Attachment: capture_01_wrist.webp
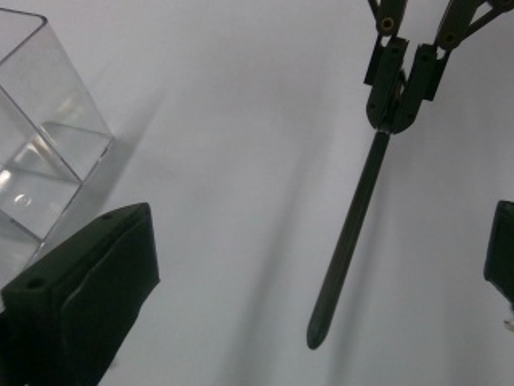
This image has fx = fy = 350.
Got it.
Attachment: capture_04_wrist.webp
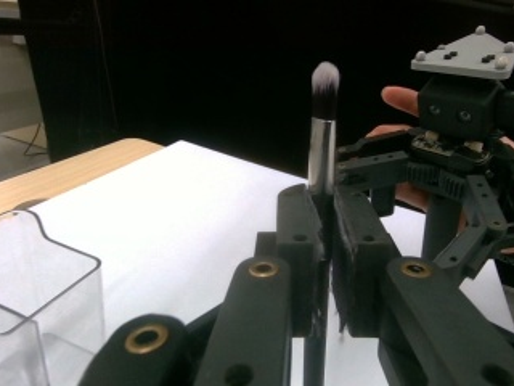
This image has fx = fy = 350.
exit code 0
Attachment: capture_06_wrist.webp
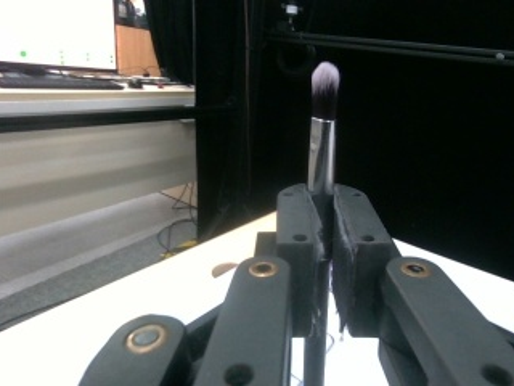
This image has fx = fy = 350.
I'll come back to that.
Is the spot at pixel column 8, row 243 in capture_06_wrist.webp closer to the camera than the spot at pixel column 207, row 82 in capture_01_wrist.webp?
no
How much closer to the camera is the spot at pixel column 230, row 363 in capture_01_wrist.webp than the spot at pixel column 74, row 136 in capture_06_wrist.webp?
48.3 inches
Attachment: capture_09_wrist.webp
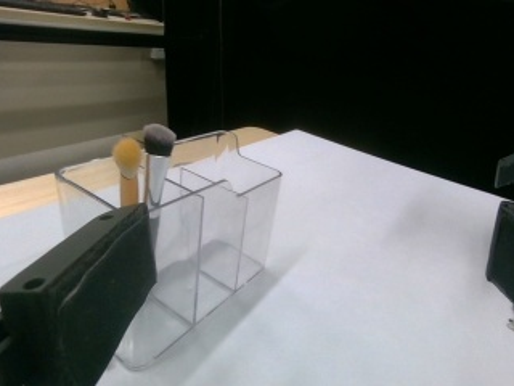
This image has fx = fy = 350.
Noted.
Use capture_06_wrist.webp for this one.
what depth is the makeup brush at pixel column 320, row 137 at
approx. 3.8 inches
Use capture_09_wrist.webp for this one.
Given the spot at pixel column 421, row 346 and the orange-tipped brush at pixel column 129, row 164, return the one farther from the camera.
the spot at pixel column 421, row 346
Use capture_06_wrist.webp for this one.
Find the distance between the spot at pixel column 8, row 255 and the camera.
approx. 61.0 inches
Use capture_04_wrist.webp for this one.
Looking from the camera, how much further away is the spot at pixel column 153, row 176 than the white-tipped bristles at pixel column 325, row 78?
approx. 15.5 inches
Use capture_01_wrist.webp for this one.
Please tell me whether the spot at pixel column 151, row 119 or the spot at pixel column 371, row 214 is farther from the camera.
the spot at pixel column 151, row 119
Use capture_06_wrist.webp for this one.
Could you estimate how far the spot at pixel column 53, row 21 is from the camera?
approx. 56.7 inches
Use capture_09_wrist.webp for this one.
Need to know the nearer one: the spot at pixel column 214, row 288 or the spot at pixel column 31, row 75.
the spot at pixel column 214, row 288
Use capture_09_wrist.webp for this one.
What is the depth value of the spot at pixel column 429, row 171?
approx. 45.8 inches
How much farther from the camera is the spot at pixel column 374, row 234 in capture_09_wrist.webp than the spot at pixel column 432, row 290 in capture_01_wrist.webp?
7.0 inches
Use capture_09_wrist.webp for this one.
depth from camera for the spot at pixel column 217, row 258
approx. 8.6 inches
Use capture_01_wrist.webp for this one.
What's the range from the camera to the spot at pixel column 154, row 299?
approx. 7.3 inches
